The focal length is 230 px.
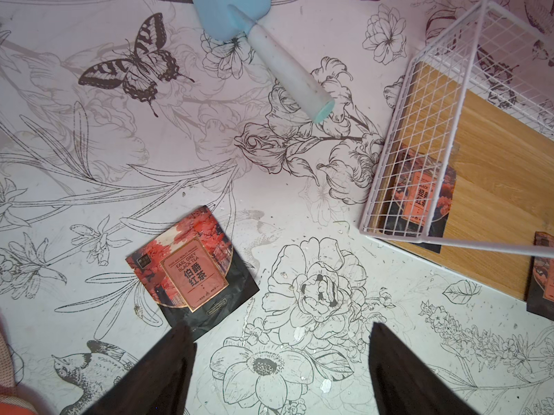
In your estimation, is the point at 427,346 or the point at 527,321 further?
the point at 527,321

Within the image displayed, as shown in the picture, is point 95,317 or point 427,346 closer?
point 95,317

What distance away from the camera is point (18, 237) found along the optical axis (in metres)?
0.188

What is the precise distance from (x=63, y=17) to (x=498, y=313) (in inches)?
20.57

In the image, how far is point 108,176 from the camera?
0.200m

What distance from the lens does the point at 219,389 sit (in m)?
0.212

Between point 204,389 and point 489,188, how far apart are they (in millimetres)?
353

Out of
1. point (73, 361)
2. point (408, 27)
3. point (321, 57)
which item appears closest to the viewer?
point (73, 361)

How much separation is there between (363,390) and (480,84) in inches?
13.87

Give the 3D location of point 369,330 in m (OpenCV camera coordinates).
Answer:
(0.096, 0.119, 0.240)

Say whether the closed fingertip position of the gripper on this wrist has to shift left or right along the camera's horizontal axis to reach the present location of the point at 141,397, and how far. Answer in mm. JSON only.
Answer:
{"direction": "left", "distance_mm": 39}

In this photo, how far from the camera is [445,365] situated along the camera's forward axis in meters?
0.255

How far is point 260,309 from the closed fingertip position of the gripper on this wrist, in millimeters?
131

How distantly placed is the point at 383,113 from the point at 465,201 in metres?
0.128

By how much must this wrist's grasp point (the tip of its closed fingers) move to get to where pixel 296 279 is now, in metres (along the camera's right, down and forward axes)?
(0.016, 0.017, 0.131)

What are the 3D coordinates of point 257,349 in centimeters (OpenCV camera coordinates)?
(-1.8, 12.3, 21.9)

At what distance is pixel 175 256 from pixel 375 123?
0.235 meters

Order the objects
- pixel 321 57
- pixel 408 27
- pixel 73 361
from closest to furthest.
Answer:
pixel 73 361 → pixel 321 57 → pixel 408 27

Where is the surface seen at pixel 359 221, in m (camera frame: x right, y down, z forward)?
(0.086, 0.014, 0.242)

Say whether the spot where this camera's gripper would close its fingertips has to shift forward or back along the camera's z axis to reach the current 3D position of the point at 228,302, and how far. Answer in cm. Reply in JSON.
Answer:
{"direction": "forward", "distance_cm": 11.3}

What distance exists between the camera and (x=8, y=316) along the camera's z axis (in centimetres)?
18.5

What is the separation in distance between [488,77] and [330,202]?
257mm

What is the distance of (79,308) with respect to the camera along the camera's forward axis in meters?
0.194

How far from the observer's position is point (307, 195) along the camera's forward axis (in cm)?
23.2

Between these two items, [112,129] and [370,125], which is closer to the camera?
[112,129]

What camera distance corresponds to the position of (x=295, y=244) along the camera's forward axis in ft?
0.748

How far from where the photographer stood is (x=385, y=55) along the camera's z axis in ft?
0.832
